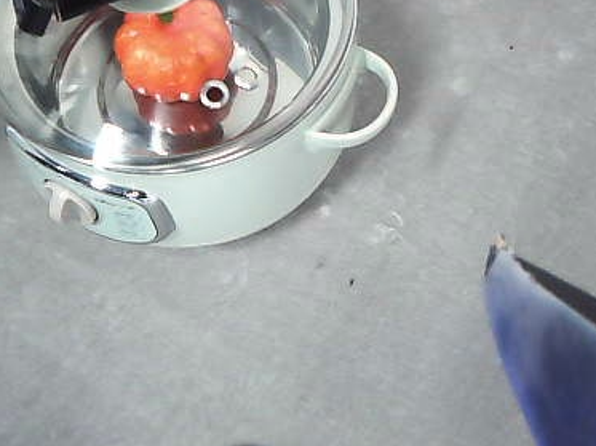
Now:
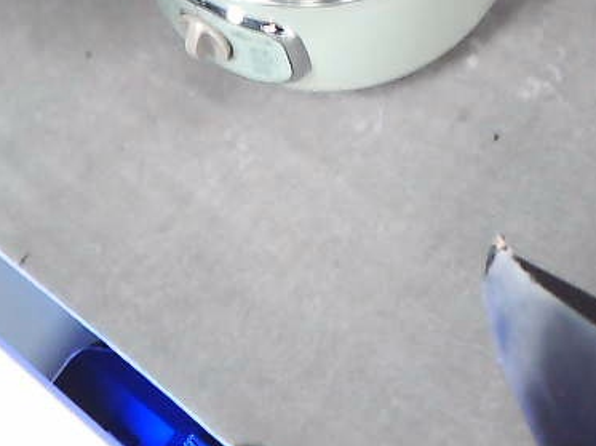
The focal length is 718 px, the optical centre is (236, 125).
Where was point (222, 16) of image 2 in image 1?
[86, 184]
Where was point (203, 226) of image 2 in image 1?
[72, 396]
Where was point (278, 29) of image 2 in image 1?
[141, 195]
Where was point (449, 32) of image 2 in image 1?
[301, 187]
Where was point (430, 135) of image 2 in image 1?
[292, 284]
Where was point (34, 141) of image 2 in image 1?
out of view
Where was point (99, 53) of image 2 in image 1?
out of view
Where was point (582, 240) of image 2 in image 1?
[437, 378]
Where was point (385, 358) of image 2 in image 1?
out of view
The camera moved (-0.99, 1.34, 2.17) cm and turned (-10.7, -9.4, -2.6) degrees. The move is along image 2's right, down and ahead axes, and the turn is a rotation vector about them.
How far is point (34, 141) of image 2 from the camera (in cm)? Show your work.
Match in image 1: out of view, so can't triangulate
Depth by eye ≈ 53.2 cm
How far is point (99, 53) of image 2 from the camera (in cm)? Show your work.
Match in image 1: out of view, so can't triangulate
Depth by eye ≈ 54.8 cm
